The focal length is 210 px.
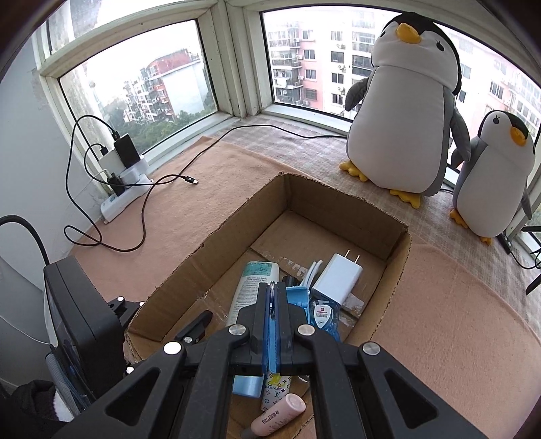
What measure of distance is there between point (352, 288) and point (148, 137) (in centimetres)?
53.3

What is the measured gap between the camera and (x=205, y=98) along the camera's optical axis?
1.516ft

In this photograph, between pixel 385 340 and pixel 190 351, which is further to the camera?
pixel 385 340

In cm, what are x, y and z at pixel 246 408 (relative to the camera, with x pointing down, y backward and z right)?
(16.7, -14.8, -2.4)

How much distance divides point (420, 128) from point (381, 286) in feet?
0.698

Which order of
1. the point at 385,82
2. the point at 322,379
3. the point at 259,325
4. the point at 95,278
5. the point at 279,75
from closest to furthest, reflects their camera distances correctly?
the point at 322,379 → the point at 259,325 → the point at 385,82 → the point at 95,278 → the point at 279,75

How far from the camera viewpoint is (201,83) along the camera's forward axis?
0.425 m

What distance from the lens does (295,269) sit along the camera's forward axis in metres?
0.232

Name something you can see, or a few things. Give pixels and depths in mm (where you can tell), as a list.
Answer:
- power strip (123, 198): 337 mm
- window (135, 88)

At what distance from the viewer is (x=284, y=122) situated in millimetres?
466

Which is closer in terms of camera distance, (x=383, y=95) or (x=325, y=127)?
(x=383, y=95)

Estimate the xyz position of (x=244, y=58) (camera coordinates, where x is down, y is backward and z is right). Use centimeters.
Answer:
(-43.8, -37.7, -6.8)

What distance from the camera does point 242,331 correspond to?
0.077m

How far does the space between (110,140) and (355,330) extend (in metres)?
0.523

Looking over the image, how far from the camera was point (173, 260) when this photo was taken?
0.869ft

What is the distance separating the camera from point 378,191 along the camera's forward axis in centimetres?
30.0

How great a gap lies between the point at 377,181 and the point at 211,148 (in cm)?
35.3

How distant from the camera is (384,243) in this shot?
21.0 centimetres
